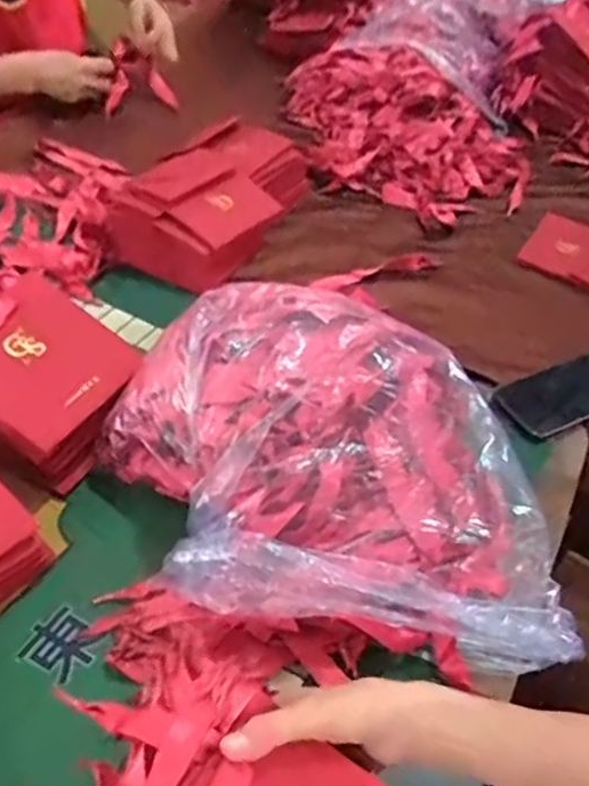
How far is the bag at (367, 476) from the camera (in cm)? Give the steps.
Endpoints: (98, 451), (553, 553)
True size ≈ 40.6 cm
Apparent size = √((553 − 98)² + (553 − 451)²) = 466 px
Focal length ≈ 720 px
Depth = focal length × true size / apparent size = 720 × 40.6 / 466 = 62.7 cm
